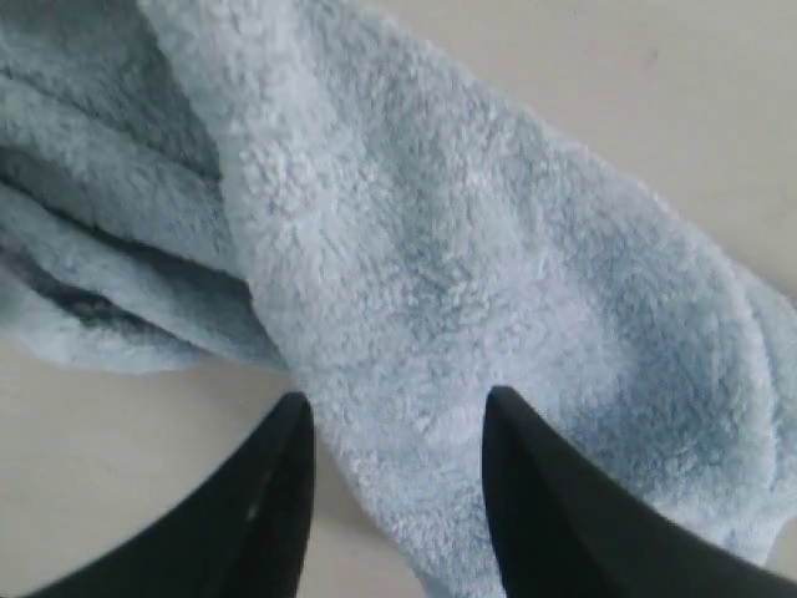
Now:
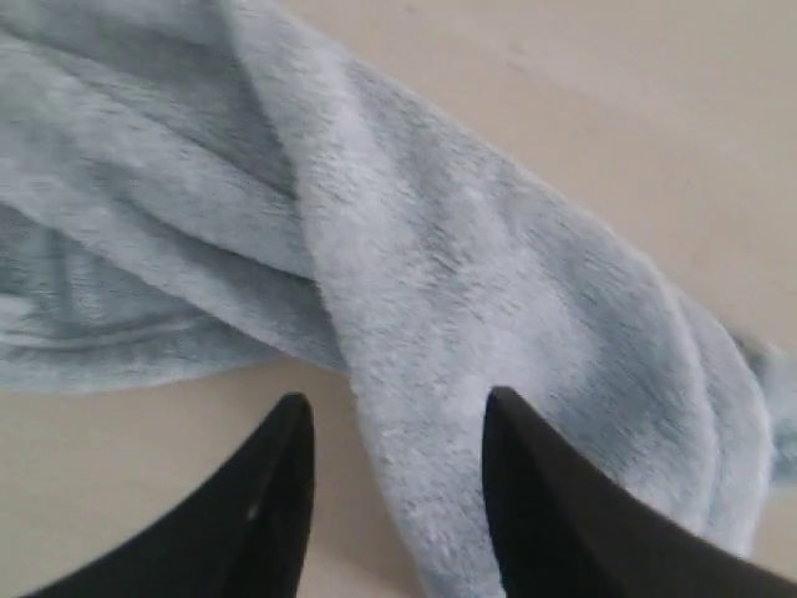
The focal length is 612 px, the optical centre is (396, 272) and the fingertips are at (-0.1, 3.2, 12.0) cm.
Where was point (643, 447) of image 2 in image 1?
[679, 472]
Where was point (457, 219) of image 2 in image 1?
[451, 219]
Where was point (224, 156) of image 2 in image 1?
[124, 130]
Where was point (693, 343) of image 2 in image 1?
[763, 358]
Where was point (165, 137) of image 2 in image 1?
[36, 105]
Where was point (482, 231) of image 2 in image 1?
[486, 232]
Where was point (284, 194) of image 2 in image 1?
[208, 179]
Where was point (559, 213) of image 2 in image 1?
[598, 197]
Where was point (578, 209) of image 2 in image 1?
[627, 185]
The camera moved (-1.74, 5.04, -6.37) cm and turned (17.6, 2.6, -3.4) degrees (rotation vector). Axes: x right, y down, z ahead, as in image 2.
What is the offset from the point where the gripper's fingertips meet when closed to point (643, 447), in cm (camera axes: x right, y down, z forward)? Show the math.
In image 1: (679, 472)
Lens distortion: small
Corrected for the turn = (679, 472) rotated by (-17.6, -2.6, 3.4) degrees = (671, 724)
Disparity in y = 724 - 447 = 277 px
Pixels from centre = 724 - 272 = 452 px
Depth = (focal length * move down - pixels from centre * move ahead) / disparity = (612 * 5.04 - 452 * (-6.37)) / 277 = (3084.48 - (-2879.24)) / 277 = 5963.72 / 277 = 21.5 cm
Right of the camera = (x - centre x) * depth / focal length = (643 - 396) * 21.5 / 612 = 8.7 cm
Down from the camera = (y - centre y) * depth / focal length = (447 - 272) * 21.5 / 612 = 6.1 cm
From the fingertips = (right, down, depth) - fingertips = (8.7, 6.1, 21.5) - (-0.1, 3.2, 12.0) = (8.8, 2.9, 9.5) cm
If I closed now, would that point be between the fingertips? no
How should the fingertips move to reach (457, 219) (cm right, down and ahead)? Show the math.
In image 1: (451, 219)
Lens distortion: small
Corrected for the turn = (451, 219) rotated by (-17.6, -2.6, 3.4) degrees = (421, 412)
Disparity in y = 412 - 219 = 193 px
Pixels from centre = 412 - 272 = 140 px
Depth = (focal length * move down - pixels from centre * move ahead) / disparity = (612 * 5.04 - 140 * (-6.37)) / 193 = (3084.48 - (-891.8)) / 193 = 3976.28 / 193 = 20.6 cm
Right of the camera = (x - centre x) * depth / focal length = (457 - 396) * 20.6 / 612 = 2.1 cm
Down from the camera = (y - centre y) * depth / focal length = (219 - 272) * 20.6 / 612 = -1.8 cm
From the fingertips = (right, down, depth) - fingertips = (2.1, -1.8, 20.6) - (-0.1, 3.2, 12.0) = (2.2, -5.0, 8.6) cm
If I closed now, would that point be between the fingertips? no
